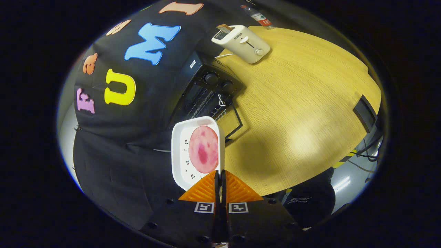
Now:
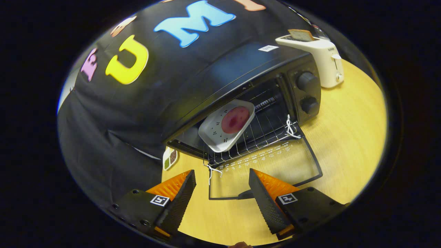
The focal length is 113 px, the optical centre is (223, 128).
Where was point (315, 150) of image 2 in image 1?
[248, 109]
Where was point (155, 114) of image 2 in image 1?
[158, 117]
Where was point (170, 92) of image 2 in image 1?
[162, 98]
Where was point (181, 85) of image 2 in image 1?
[167, 91]
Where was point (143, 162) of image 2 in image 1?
[162, 156]
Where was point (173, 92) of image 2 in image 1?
[164, 97]
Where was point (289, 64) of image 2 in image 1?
[194, 77]
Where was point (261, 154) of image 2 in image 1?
[221, 120]
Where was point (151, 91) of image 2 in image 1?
[148, 102]
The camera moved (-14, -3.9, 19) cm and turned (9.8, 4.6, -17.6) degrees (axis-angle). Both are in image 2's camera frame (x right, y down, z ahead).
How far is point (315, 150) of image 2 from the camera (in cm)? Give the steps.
Match in image 1: (248, 109)
Lens distortion: too large to triangulate
Depth ≈ 18.1 cm
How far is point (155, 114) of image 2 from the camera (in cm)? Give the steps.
Match in image 1: (158, 117)
Lens distortion: too large to triangulate
Depth ≈ 62.1 cm
